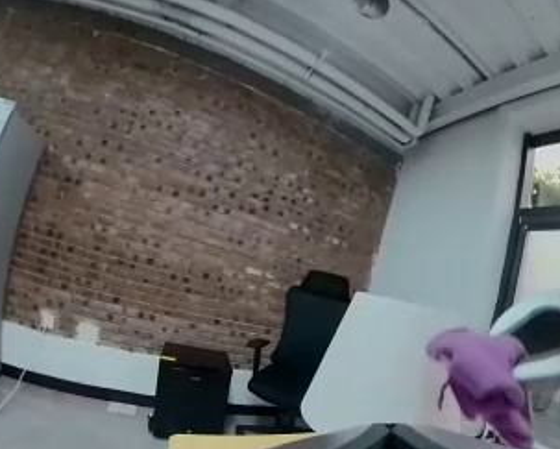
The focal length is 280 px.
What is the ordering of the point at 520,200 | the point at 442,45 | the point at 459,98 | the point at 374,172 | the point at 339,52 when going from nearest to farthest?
the point at 520,200 → the point at 442,45 → the point at 459,98 → the point at 339,52 → the point at 374,172

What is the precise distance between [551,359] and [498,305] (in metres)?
1.630

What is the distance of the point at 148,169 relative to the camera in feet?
6.438

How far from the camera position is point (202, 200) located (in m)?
2.041

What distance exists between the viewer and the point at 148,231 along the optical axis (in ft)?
6.319

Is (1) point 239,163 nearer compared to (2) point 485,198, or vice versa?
(2) point 485,198

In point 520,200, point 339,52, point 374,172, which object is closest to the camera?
point 520,200

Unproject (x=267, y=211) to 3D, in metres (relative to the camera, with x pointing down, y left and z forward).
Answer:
(-0.095, 0.095, 2.153)

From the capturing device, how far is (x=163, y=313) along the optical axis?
189.0 cm

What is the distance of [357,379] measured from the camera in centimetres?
26.3

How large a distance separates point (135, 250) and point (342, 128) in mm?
1824

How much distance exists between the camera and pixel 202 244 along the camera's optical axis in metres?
2.009

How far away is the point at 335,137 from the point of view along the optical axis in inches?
93.18

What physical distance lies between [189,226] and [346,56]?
1.750m

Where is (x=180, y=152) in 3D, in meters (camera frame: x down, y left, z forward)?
(-0.494, 0.687, 2.026)

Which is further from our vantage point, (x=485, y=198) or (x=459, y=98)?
(x=459, y=98)

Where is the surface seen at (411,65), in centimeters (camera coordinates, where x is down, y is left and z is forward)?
(-129.1, -90.8, 194.6)

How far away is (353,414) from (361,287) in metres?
2.165

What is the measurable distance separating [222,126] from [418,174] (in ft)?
5.255

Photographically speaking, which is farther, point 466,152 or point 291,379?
point 466,152

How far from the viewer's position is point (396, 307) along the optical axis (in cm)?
28.7

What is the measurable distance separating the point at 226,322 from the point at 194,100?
157.2cm

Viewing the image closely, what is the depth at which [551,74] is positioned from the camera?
3.693 feet
